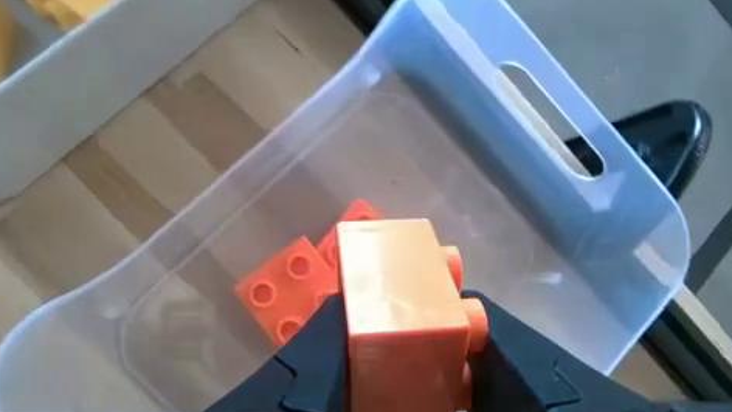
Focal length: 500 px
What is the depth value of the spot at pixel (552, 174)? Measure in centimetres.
21.6 centimetres
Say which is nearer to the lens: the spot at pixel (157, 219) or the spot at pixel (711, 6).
the spot at pixel (157, 219)
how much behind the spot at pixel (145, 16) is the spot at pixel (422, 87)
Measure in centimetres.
7.8 centimetres
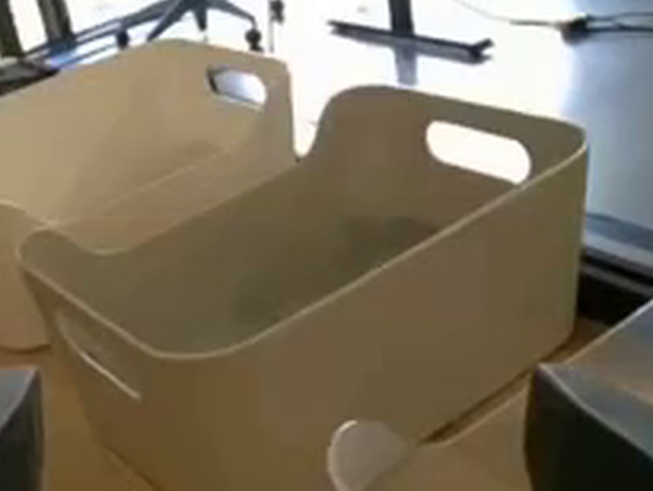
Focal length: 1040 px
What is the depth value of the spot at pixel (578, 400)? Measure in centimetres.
9.8 centimetres
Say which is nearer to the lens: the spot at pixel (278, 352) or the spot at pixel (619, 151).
the spot at pixel (278, 352)
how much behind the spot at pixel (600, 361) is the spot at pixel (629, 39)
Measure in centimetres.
288.8 centimetres
